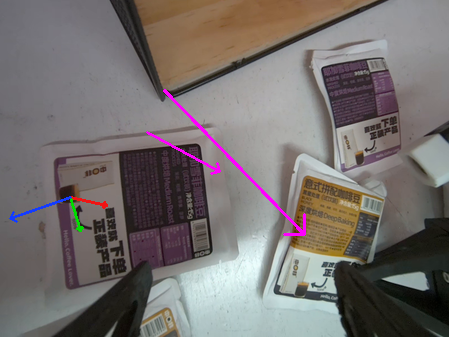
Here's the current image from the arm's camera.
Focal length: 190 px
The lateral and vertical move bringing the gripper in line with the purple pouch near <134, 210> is 7.5 centimeters to the left and 0.3 centimeters up.
